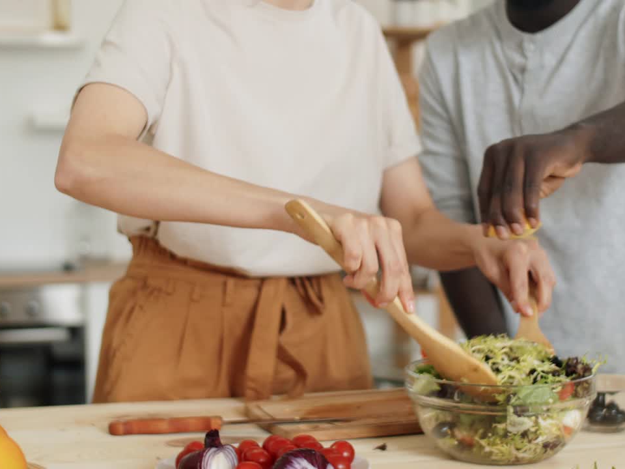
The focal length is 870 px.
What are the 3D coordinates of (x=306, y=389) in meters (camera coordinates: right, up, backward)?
(-0.01, -0.24, -1.36)

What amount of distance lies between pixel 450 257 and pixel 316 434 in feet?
1.52

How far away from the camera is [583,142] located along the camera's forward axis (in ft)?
3.80

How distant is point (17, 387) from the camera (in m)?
3.12

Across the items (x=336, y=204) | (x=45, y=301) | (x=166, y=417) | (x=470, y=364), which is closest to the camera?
(x=470, y=364)

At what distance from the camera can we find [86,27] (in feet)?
11.9

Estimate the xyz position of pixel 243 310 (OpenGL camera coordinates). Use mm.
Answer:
(-104, -115, -1329)

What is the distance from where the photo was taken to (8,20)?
350 cm

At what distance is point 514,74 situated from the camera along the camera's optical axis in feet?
5.18

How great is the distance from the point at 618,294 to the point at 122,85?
2.99 feet

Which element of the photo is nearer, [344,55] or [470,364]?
[470,364]

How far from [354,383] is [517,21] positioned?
716 millimetres

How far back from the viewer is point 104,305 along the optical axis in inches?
123

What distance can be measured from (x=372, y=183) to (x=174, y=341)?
40cm

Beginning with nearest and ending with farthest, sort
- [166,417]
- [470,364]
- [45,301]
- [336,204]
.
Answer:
[470,364], [166,417], [336,204], [45,301]

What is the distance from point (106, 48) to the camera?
3.94 ft

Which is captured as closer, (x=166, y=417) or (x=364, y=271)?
(x=364, y=271)

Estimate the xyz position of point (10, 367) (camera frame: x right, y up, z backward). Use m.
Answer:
(-1.06, -0.47, -3.11)

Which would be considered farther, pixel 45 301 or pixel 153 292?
pixel 45 301

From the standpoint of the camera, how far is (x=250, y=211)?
3.36ft

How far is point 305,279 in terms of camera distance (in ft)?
4.53

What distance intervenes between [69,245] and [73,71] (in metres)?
0.72

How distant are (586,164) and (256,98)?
1.93 feet
